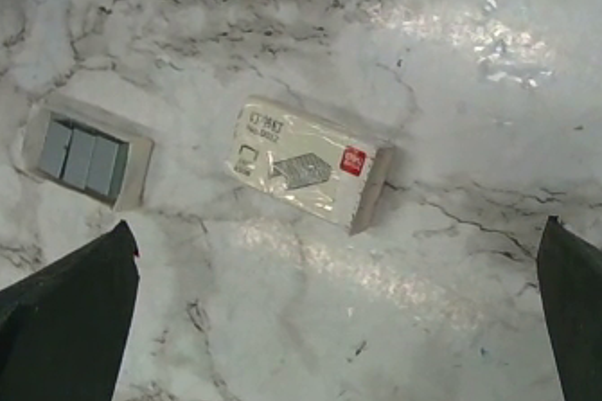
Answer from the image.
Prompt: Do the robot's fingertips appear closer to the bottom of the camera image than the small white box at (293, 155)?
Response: yes

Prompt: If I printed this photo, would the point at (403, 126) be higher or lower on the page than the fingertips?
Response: higher

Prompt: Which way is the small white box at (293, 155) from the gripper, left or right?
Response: left

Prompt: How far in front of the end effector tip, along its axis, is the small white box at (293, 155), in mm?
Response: 75 millimetres

